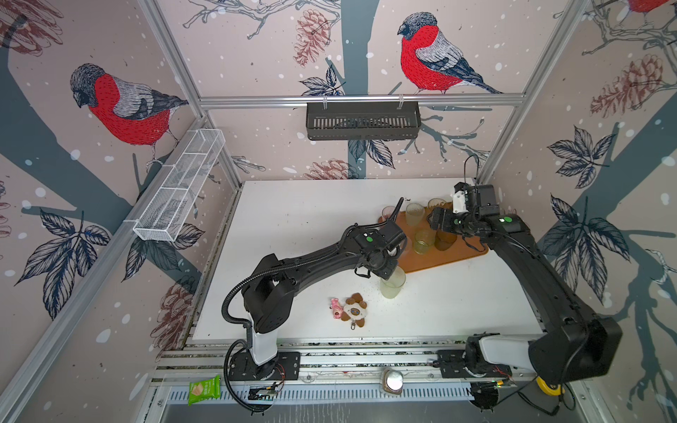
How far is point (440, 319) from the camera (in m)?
0.826
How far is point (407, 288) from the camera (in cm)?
89.7
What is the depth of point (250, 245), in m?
1.018
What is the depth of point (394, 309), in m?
0.853
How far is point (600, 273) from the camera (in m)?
0.672
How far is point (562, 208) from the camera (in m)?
0.786
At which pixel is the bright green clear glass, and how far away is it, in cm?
(424, 240), 99.3 cm
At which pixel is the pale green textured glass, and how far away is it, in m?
(414, 212), 1.058 m
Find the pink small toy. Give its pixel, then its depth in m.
(337, 309), 0.814 m
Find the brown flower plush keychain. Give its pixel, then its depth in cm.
(354, 307), 82.6 cm
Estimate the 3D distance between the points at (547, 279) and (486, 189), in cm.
22.3
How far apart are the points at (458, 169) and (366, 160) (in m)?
0.446
